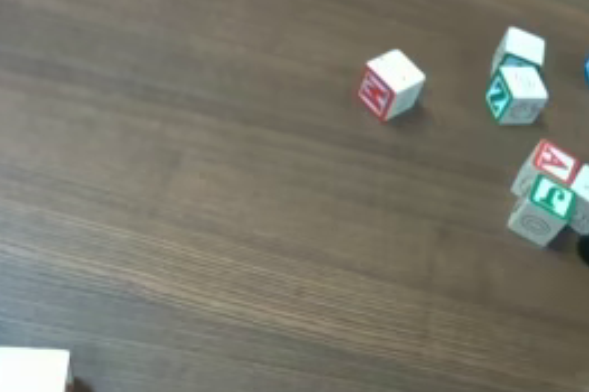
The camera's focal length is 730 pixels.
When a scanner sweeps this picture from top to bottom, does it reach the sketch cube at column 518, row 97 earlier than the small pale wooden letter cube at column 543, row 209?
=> yes
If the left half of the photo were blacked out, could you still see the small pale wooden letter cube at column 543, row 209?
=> yes
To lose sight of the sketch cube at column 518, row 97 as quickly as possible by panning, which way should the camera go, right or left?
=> left
